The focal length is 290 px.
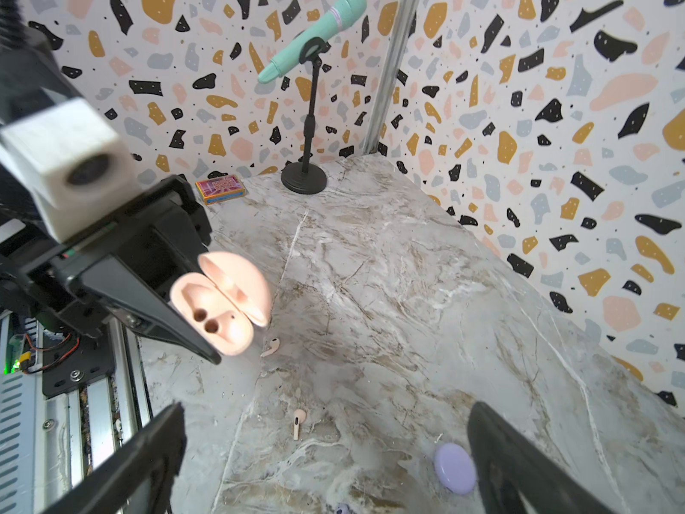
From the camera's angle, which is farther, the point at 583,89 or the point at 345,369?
the point at 583,89

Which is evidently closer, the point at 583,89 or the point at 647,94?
the point at 647,94

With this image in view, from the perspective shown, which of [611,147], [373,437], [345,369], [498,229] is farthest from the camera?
[498,229]

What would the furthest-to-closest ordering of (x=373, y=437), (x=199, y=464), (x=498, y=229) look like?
(x=498, y=229)
(x=373, y=437)
(x=199, y=464)

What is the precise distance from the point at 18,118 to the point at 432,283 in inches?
22.65

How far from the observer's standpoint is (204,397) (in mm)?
365

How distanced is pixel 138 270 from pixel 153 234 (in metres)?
0.025

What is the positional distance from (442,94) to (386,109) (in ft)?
0.611

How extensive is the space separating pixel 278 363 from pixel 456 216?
58.3cm

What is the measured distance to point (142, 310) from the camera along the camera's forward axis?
14.6 cm

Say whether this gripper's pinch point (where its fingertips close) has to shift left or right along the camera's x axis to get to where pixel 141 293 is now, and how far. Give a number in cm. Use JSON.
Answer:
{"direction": "left", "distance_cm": 10.1}

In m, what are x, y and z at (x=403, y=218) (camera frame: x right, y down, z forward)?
(0.144, -0.088, 0.704)

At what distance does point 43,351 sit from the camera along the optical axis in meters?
0.348

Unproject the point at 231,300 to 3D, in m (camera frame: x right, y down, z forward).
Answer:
(-0.061, 0.022, 0.154)

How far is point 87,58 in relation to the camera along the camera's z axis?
1.493 feet

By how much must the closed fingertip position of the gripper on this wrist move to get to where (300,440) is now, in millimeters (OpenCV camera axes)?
(-47, 165, 264)

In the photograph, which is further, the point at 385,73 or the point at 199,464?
the point at 385,73

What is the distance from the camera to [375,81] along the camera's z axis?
0.801 m

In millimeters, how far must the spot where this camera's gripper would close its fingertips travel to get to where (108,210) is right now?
165

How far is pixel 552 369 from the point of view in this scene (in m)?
0.510

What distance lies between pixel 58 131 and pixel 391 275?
1.705 ft

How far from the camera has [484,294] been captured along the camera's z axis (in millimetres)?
594

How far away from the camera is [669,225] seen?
1.557 ft

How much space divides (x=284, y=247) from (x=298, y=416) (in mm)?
291

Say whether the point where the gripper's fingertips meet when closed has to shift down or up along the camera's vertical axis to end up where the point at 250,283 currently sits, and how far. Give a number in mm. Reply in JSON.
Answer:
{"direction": "up", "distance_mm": 37}

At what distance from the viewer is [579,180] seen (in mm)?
548

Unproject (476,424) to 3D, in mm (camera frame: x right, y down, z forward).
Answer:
(41, 49, 92)
